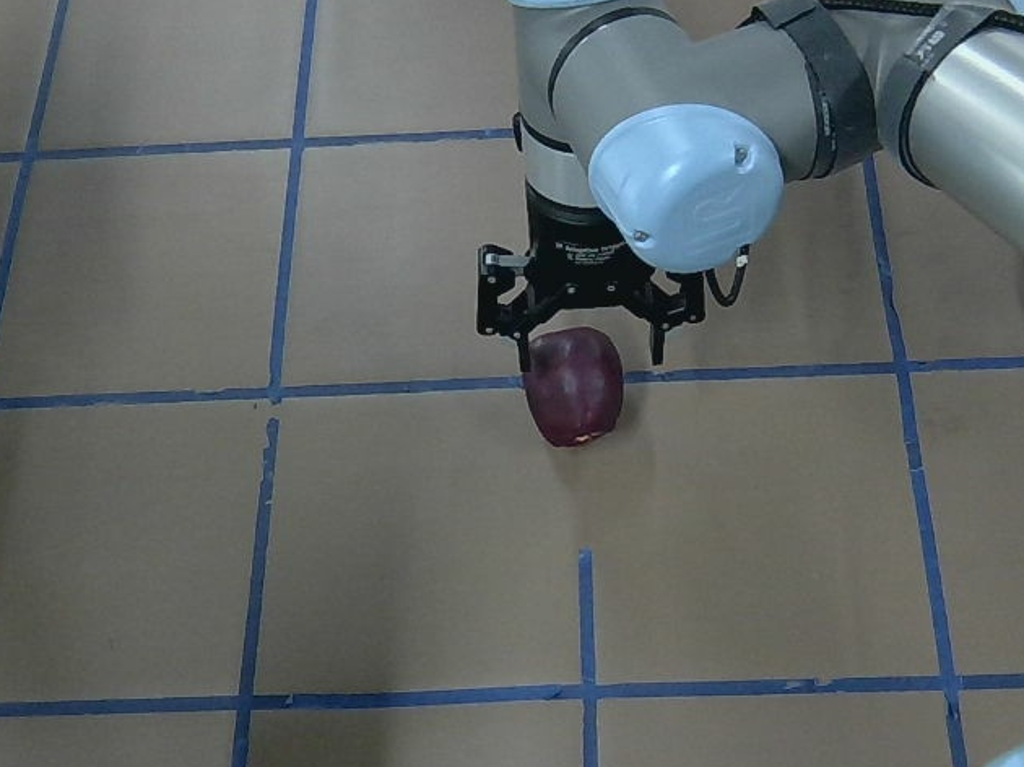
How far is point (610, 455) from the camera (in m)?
0.859
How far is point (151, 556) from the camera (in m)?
0.842
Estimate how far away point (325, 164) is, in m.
0.986
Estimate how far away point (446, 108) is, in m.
0.999
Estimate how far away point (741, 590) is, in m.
0.807
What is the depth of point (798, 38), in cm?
50.3
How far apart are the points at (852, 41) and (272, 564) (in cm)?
55.3
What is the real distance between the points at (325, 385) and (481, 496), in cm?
16.0
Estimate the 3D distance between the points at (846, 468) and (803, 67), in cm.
41.0
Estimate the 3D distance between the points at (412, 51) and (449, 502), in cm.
43.8
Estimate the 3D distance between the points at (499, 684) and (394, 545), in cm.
12.9
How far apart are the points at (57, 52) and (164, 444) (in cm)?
42.2
